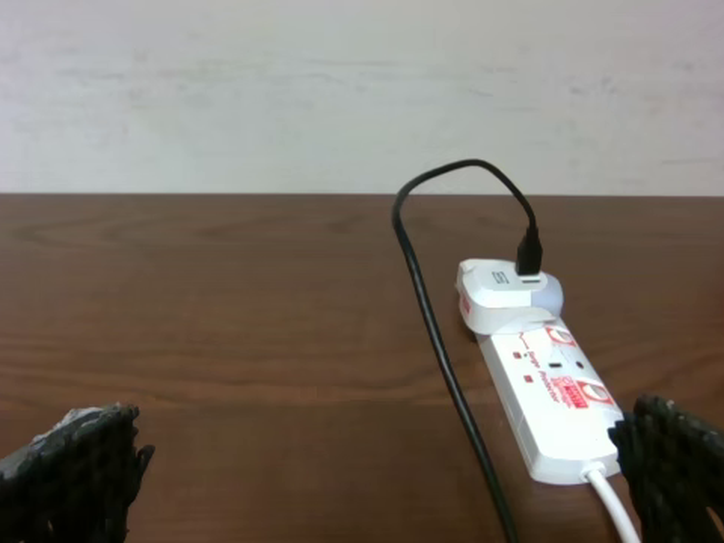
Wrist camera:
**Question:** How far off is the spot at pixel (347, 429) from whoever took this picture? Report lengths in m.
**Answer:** Estimated at 0.301 meters.

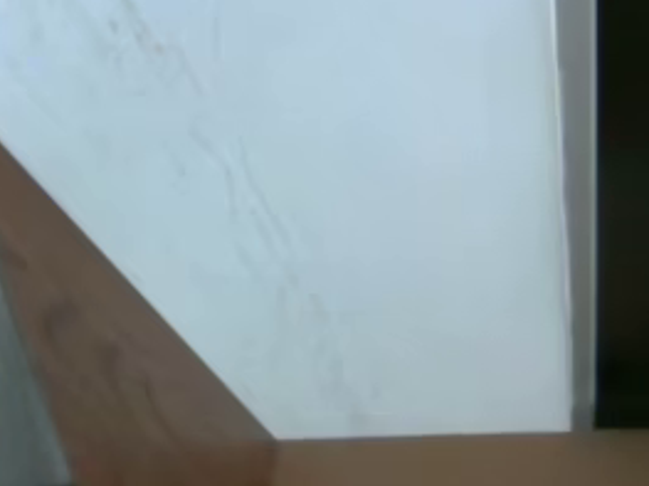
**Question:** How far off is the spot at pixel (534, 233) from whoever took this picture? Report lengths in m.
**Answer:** Estimated at 0.657 meters.

